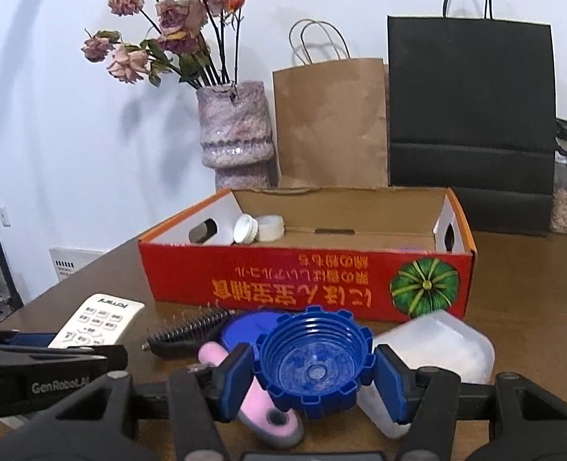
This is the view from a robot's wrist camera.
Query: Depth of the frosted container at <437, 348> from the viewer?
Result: 20.8 cm
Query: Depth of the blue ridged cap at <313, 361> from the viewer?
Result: 13.9 cm
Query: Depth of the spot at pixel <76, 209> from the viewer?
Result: 103.8 cm
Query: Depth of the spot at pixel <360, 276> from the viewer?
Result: 30.0 cm
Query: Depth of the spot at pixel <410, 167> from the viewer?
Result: 51.9 cm
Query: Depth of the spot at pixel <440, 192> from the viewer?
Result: 46.4 cm
